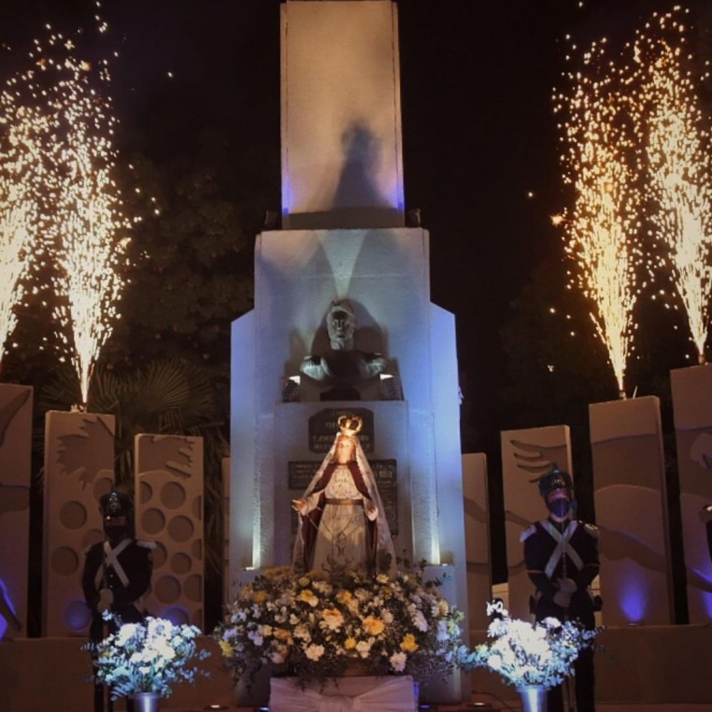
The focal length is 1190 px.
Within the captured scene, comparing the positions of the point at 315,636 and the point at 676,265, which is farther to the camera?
the point at 676,265

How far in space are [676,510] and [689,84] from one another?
8.35 meters

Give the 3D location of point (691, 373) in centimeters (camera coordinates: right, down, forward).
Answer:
(398, 20, 1419)

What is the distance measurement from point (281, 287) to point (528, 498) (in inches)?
218

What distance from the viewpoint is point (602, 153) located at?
21111 millimetres

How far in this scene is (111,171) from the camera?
25.0 meters

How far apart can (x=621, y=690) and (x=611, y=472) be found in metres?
2.65

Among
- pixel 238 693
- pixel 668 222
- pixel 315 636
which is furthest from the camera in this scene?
pixel 668 222

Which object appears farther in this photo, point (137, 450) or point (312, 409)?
point (137, 450)

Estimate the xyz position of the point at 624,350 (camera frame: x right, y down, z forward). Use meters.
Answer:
(5.77, -0.11, 25.70)

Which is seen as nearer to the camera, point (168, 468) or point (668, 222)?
point (168, 468)

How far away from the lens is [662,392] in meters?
25.0

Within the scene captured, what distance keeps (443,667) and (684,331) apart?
17324mm

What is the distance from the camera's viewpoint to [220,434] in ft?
75.0

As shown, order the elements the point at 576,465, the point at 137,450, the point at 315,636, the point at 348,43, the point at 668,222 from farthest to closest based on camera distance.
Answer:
1. the point at 576,465
2. the point at 668,222
3. the point at 137,450
4. the point at 348,43
5. the point at 315,636

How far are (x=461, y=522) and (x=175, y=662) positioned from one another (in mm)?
3399

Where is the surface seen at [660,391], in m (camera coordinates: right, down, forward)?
(6.34, 0.75, 25.00)

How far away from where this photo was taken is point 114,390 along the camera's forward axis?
824 inches

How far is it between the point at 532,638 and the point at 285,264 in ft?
15.7

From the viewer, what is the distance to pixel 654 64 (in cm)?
2252

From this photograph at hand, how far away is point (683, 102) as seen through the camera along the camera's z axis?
2206 cm

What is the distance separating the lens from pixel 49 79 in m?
21.9

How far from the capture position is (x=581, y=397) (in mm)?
28003
